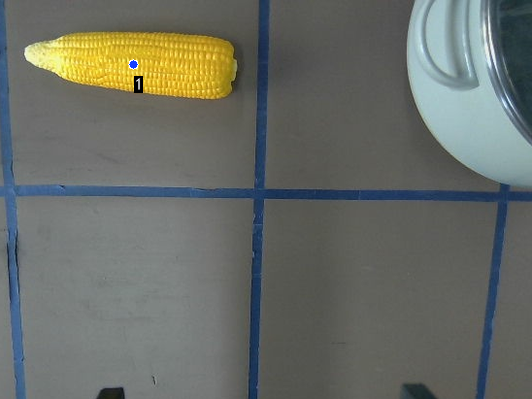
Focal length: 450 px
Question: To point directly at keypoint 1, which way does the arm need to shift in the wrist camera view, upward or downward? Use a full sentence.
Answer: Going by the hand-eye camera, the hand must shift toward keypoint 1 up.

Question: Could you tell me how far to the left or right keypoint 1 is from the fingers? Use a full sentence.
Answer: The lateral offset of keypoint 1 from the gripper fingertips is 8.8 centimeters left.

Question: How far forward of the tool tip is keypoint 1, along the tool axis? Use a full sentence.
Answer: Moving straight along its axis, the tool tip reaches the level of keypoint 1 after 23.2 centimeters.

